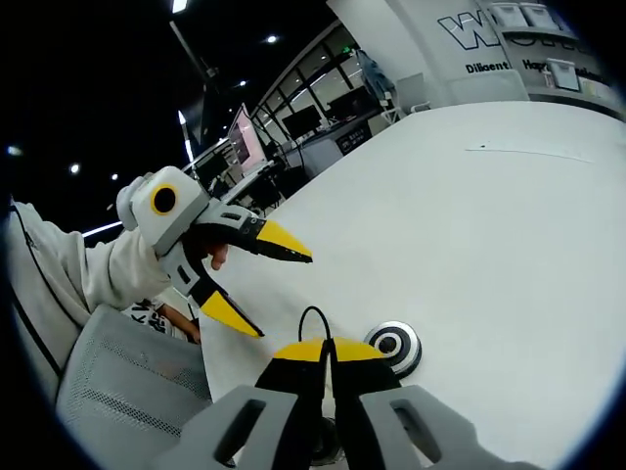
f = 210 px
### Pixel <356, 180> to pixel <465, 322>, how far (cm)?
about 38.2 centimetres

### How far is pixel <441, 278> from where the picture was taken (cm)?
about 16.0 centimetres

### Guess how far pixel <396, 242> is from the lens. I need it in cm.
about 22.9 centimetres

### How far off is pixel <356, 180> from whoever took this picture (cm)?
about 44.5 centimetres

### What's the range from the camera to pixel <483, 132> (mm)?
about 321 millimetres

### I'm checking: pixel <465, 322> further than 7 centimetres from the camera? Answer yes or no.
yes

